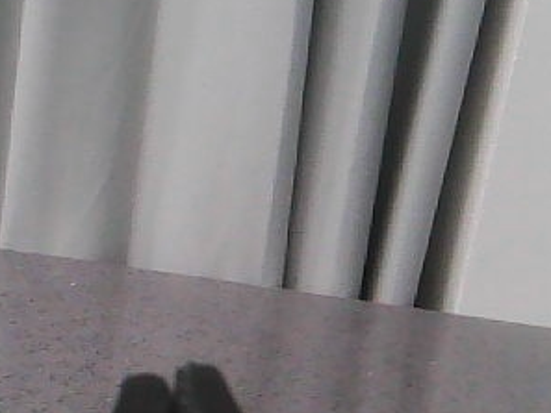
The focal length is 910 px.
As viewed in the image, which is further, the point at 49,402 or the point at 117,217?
the point at 117,217

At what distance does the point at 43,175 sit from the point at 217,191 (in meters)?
0.150

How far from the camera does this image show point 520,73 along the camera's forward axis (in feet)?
2.487

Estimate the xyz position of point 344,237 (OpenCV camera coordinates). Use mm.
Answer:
(58, 27, 791)

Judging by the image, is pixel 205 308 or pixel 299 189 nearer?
pixel 205 308

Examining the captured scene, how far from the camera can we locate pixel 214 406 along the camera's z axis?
0.337ft

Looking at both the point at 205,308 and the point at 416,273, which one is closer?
the point at 205,308

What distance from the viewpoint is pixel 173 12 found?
758mm

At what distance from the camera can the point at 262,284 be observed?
79.3cm

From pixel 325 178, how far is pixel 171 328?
20.4 centimetres

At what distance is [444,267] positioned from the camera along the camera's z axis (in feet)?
2.684

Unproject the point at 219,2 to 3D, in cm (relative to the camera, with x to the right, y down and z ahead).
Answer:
(-4.6, -16.8, 74.6)

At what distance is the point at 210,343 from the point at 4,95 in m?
0.289

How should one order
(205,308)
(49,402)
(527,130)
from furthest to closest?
(527,130) > (205,308) > (49,402)

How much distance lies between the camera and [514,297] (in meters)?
0.811

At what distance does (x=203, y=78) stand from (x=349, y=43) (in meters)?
0.124

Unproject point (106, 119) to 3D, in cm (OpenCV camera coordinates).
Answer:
(-14.4, -7.5, 76.4)

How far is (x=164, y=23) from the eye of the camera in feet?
2.501

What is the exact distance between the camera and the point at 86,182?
77.3 centimetres

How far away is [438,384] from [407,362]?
3.8 centimetres

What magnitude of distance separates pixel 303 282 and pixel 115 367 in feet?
0.862

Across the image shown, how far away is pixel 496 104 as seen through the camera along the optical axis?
76.9 centimetres

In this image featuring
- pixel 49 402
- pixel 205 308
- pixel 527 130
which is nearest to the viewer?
pixel 49 402
